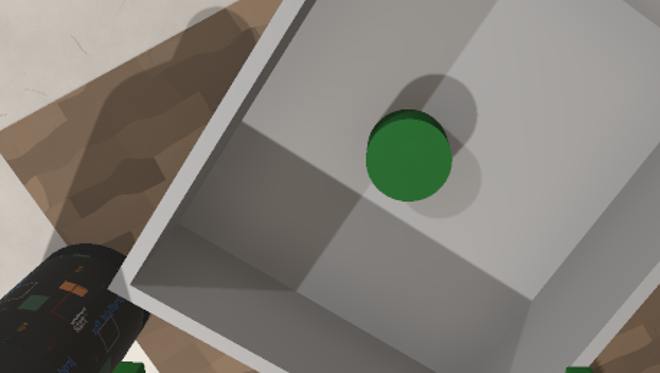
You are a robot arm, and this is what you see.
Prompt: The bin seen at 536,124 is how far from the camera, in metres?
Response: Approx. 0.365m.

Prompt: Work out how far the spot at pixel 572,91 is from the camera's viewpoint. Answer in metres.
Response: Approx. 0.357m.

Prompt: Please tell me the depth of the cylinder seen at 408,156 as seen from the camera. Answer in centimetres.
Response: Approx. 35.3cm.

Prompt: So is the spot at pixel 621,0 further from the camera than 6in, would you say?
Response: Yes.

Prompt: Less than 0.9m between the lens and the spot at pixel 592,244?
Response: Yes.

